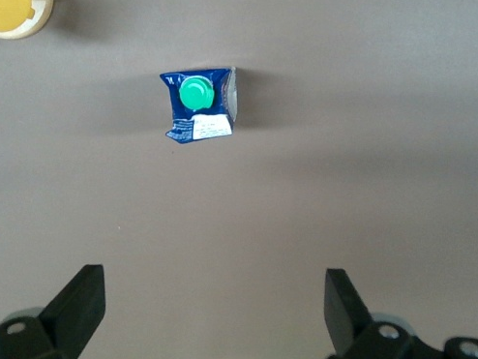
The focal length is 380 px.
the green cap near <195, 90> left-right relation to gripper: left
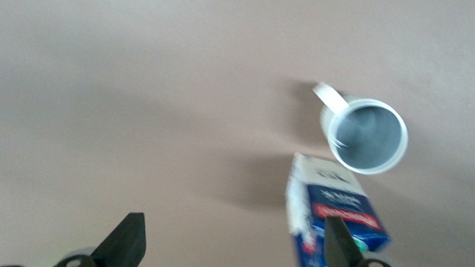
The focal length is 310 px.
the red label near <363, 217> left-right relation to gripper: right
